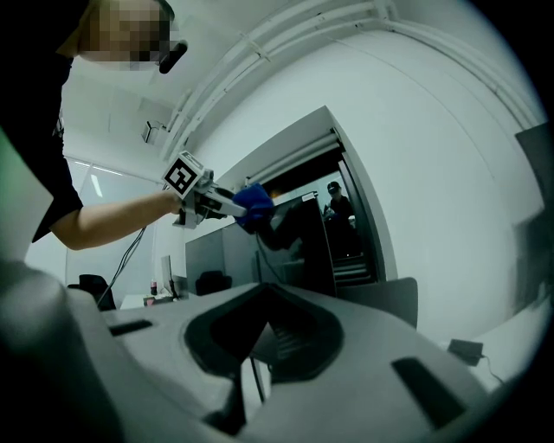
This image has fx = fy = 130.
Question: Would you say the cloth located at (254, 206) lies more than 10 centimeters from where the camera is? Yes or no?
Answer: yes

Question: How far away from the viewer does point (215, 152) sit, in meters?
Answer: approx. 1.174 meters

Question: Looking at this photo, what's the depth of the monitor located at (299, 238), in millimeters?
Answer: approx. 222 millimeters

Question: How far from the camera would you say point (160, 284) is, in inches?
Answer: approx. 50.9 inches

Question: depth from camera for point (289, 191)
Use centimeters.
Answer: approx. 90.1 centimeters

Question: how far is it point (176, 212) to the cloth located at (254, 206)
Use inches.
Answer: approx. 7.2 inches

